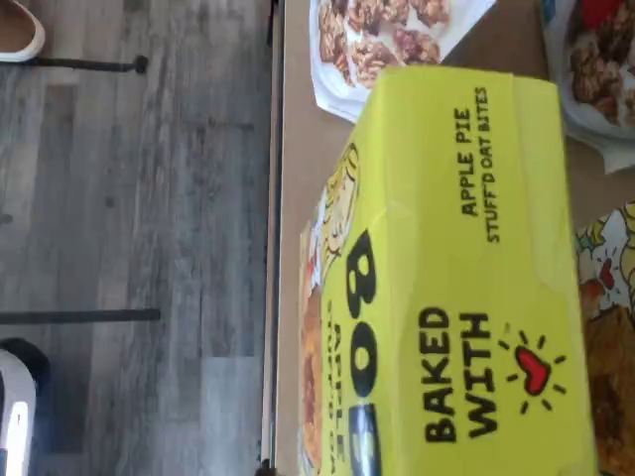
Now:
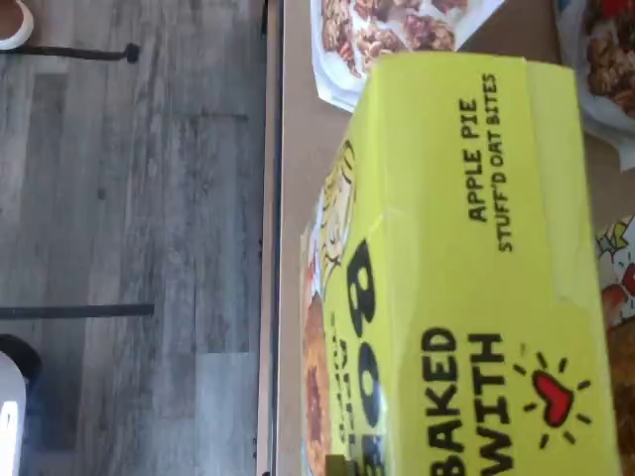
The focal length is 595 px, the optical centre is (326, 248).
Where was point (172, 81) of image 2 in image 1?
[179, 92]
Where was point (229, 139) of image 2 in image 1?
[235, 147]
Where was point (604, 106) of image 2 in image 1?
[587, 112]
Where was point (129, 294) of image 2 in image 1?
[136, 299]
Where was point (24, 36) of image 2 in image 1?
[36, 48]
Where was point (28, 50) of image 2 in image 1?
[40, 61]
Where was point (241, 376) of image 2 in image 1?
[246, 380]
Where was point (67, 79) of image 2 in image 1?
[78, 90]
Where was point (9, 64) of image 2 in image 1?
[21, 76]
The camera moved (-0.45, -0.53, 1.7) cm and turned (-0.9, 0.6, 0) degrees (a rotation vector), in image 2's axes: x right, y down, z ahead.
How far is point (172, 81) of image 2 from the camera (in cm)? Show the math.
Same point in image 1: (179, 92)
Lens distortion: small
Without the rotation = (179, 92) rotated by (0.9, -0.6, 0) degrees = (172, 82)
Shift in y = 82 - 81 = 1 px, too small to triangulate
Estimated depth ≈ 107.9 cm
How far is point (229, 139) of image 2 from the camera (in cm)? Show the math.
Same point in image 1: (235, 147)
Lens distortion: small
Without the rotation = (235, 147) rotated by (0.9, -0.6, 0) degrees = (228, 137)
Shift in y = 137 - 139 = -2 px, too small to triangulate
Estimated depth ≈ 106.2 cm
